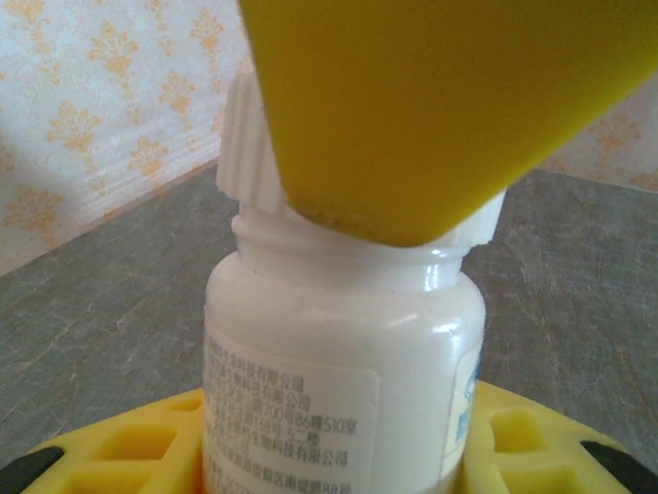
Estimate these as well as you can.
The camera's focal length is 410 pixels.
- Tell me how far into the scene the spot at (194,188) sits, measured from the camera. I need it in m. No need to be exact.
- 0.51 meters
- What distance separates the spot at (546,320) from the spot at (194,188) (m)? No need to be exact.
- 0.42 meters
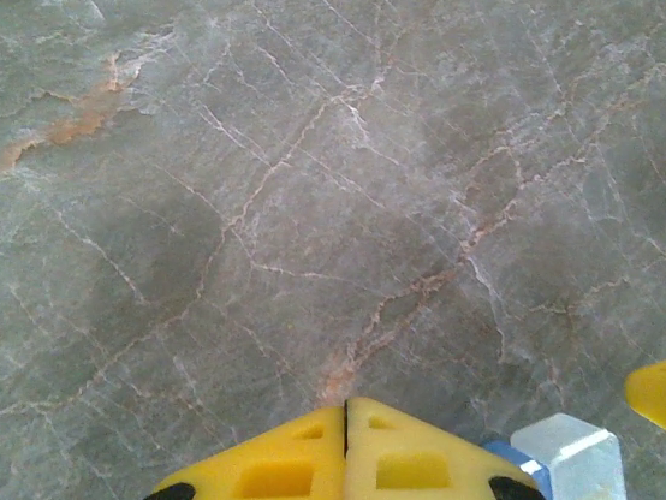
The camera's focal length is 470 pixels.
- Tell me how far into the scene the spot at (212,57) sits, measured from the camera. I need it in m. No need to be exact.
- 0.13 meters
- What distance separates the spot at (212,57) from the spot at (554,70) (m)? No need to be exact.
- 0.12 meters
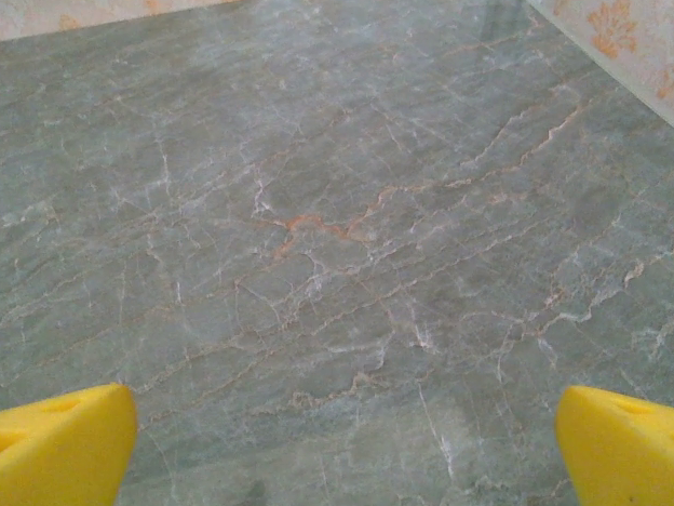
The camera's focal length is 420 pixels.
- Tell me how far into the scene the spot at (232,411) sits, measured from the camera. I need it in m. No need to be exact.
- 0.15 meters
- What distance separates the spot at (494,216) from the spot at (268,365) (m)? No need to be exact.
- 0.12 meters
